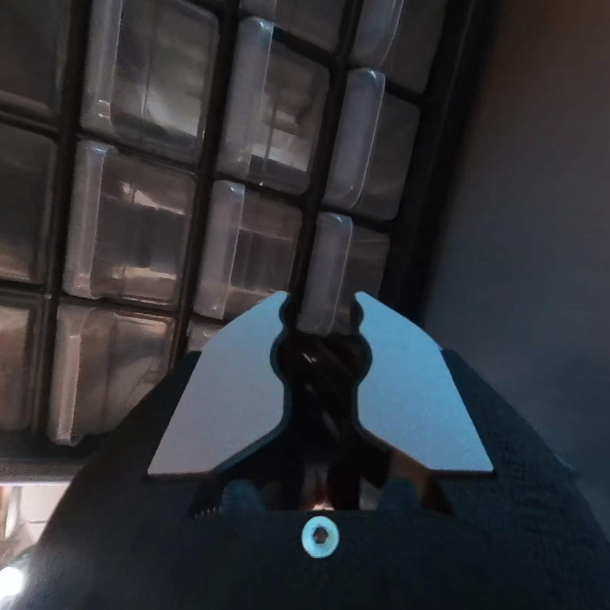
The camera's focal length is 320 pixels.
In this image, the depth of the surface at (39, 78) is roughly 0.118 m.
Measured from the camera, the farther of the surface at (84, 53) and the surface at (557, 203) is the surface at (84, 53).
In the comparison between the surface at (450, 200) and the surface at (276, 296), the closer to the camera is the surface at (276, 296).
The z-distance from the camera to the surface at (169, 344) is 0.140 m.
